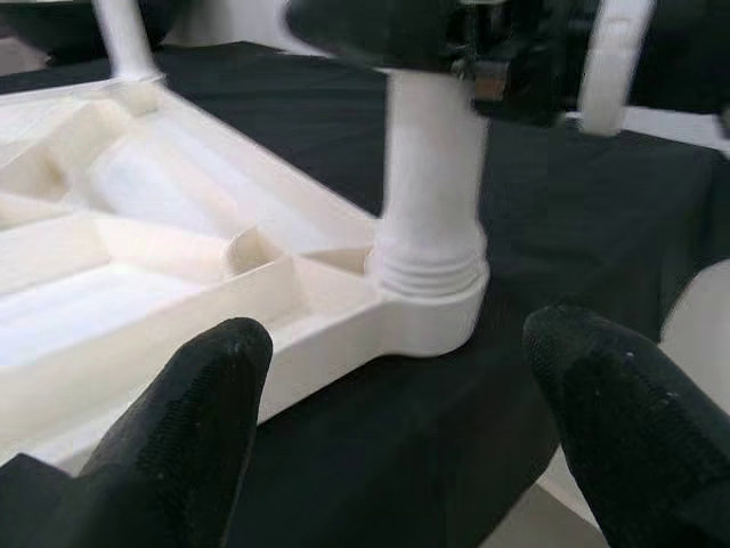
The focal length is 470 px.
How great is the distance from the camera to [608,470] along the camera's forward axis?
7.4 centimetres

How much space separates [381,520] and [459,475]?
4.9cm

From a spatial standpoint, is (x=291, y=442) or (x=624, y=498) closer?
(x=624, y=498)

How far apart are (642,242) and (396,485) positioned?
0.255 meters

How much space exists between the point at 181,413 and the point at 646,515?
0.223 feet

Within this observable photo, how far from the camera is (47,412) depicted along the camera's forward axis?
18.0cm

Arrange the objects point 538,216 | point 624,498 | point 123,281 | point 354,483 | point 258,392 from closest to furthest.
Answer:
1. point 624,498
2. point 258,392
3. point 354,483
4. point 123,281
5. point 538,216

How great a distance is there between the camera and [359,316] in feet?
0.720

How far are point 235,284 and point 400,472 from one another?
0.114 m

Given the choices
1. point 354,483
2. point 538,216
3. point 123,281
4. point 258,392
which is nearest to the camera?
point 258,392

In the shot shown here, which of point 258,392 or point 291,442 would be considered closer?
point 258,392

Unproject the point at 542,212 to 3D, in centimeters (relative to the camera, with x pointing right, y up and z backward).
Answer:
(13.3, 4.7, -35.4)

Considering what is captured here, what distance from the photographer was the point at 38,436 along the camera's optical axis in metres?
0.175

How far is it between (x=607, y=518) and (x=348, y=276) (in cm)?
16.7

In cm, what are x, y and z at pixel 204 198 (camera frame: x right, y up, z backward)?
(-11.3, 5.3, -31.9)

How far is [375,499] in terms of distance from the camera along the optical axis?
0.610 ft

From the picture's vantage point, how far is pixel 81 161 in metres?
0.357

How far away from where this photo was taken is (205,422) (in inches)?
2.76

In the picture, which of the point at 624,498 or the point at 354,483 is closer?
the point at 624,498

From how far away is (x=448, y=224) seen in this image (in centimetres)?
21.6

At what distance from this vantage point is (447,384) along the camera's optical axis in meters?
0.220

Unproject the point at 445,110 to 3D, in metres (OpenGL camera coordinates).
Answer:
(0.029, 0.063, -0.178)
